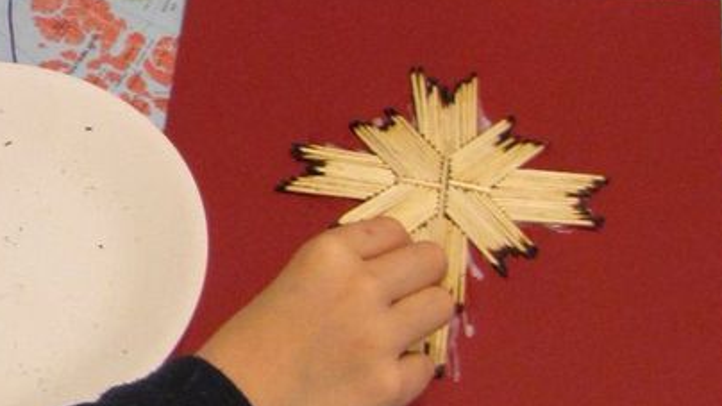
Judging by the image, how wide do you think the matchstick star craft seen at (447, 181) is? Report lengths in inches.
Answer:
4.8 inches
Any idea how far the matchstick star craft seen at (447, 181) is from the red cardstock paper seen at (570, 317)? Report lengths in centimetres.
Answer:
7.6 centimetres
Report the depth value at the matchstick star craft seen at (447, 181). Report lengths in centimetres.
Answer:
69.4 centimetres
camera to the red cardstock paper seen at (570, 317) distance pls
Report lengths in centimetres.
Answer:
66.3 centimetres
